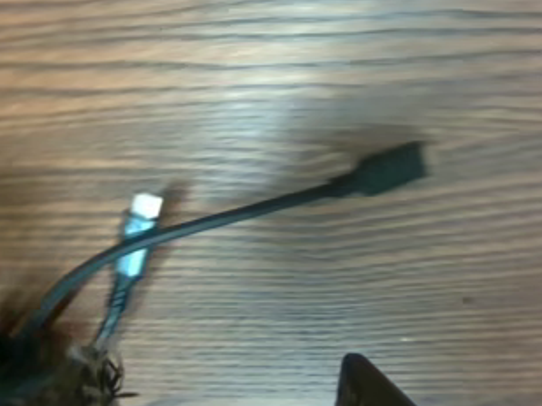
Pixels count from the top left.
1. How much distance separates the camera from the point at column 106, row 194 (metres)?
0.21 metres
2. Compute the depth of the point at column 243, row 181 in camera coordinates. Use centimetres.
20 centimetres
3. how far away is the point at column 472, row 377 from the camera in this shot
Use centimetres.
21 centimetres
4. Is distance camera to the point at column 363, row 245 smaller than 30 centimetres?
Yes
